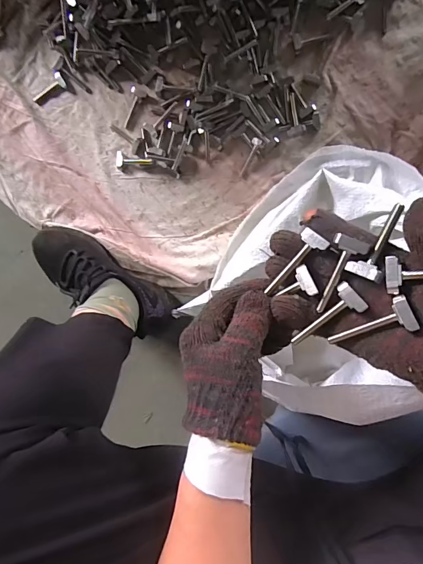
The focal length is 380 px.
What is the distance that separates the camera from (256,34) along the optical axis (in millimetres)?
553

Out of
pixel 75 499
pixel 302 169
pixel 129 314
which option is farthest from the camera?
pixel 129 314

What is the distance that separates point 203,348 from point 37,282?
530 millimetres

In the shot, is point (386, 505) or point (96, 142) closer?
point (386, 505)

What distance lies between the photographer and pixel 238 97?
1.835 ft

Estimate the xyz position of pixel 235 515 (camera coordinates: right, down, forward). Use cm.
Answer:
(1.7, 16.4, 26.7)

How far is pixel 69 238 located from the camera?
573 millimetres

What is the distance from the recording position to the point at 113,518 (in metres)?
0.269

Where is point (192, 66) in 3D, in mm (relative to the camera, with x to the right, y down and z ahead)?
(-29, -324, 574)

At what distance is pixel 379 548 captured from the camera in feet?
0.960

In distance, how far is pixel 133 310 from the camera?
1.710 ft

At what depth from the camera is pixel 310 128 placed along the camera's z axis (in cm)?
56.1

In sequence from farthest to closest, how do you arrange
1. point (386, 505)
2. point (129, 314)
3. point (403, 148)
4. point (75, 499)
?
point (403, 148)
point (129, 314)
point (386, 505)
point (75, 499)

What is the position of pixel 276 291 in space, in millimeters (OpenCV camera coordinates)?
(51, 7, 300)

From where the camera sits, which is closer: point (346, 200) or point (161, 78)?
point (346, 200)

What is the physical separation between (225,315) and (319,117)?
0.399 meters

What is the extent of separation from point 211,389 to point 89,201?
0.439m

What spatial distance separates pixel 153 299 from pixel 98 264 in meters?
0.094

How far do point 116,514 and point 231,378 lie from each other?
0.129 m

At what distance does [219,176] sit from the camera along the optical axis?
0.585m

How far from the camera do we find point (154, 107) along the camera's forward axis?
582 mm

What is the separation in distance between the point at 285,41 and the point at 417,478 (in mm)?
579

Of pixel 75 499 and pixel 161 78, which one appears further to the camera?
pixel 161 78
